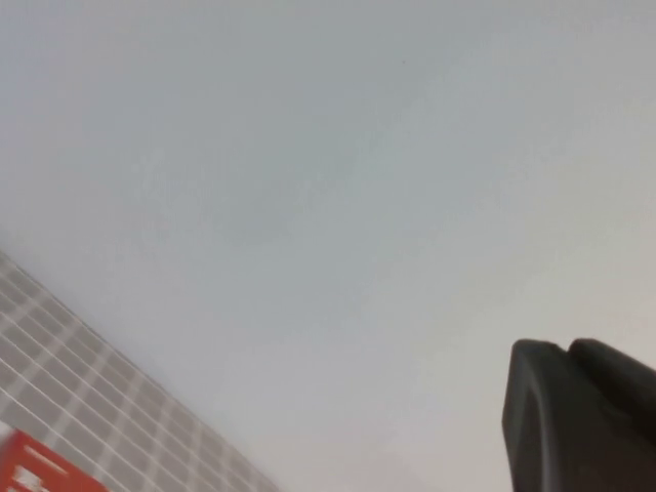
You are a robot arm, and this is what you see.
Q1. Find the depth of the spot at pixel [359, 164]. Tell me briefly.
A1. Looking through the camera, the spot at pixel [359, 164] is about 0.490m away.

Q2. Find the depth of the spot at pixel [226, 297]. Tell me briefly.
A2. Looking through the camera, the spot at pixel [226, 297] is about 0.561m away.

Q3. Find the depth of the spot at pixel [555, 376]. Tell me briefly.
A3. Looking through the camera, the spot at pixel [555, 376] is about 0.094m away.

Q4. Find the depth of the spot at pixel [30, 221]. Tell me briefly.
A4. Looking through the camera, the spot at pixel [30, 221] is about 0.546m away.

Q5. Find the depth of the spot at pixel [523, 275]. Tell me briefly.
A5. Looking through the camera, the spot at pixel [523, 275] is about 0.520m away.

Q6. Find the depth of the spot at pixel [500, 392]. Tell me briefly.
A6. Looking through the camera, the spot at pixel [500, 392] is about 0.580m away.

